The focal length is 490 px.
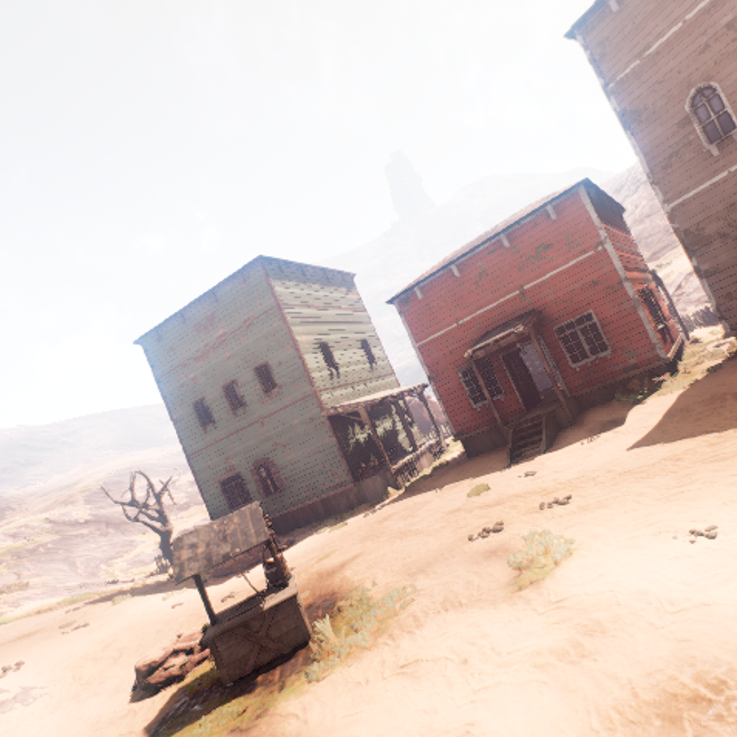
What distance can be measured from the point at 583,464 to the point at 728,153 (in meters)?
9.14

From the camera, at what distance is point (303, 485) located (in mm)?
21156

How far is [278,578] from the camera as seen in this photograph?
29.5 feet

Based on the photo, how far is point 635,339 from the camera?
595 inches

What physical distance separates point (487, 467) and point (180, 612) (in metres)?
9.97

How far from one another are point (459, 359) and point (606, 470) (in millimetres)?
9556

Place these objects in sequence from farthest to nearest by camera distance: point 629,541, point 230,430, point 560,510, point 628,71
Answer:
point 230,430 → point 628,71 → point 560,510 → point 629,541

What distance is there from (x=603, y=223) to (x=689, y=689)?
15.4 m

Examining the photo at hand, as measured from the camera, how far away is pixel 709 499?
247 inches

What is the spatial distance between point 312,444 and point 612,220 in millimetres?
14790

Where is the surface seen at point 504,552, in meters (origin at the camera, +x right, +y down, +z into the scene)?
(2.17, 2.92, 7.71)

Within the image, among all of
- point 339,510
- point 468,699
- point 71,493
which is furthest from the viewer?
point 71,493

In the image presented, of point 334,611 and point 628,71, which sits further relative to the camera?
point 628,71

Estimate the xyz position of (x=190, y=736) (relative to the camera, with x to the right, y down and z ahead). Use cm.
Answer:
(-227, 475, 651)

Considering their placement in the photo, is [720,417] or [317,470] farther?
[317,470]

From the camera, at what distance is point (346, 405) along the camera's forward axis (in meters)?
19.9

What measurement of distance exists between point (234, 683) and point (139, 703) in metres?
2.34

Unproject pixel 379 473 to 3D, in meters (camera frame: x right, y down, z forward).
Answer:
(0.48, 4.17, 19.55)

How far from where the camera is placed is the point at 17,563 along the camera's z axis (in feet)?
114

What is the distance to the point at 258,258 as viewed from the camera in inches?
823

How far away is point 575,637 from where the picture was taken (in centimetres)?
470

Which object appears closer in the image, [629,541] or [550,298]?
[629,541]

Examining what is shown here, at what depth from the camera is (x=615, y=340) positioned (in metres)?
15.5
